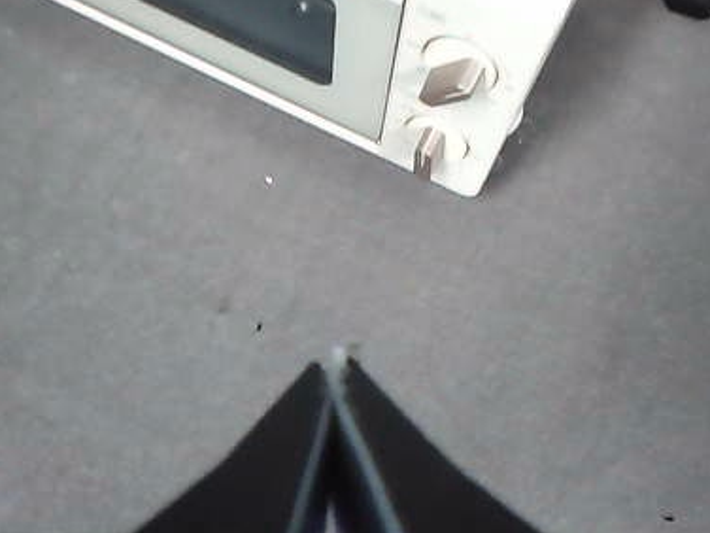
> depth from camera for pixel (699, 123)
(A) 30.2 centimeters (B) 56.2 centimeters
B
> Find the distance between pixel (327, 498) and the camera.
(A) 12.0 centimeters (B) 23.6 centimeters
A
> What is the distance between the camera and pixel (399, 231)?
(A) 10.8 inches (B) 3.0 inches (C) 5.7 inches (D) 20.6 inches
D
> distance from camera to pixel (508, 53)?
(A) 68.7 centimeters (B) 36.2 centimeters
B
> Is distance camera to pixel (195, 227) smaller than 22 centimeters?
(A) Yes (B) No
B
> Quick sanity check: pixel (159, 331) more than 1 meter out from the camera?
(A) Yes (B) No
B
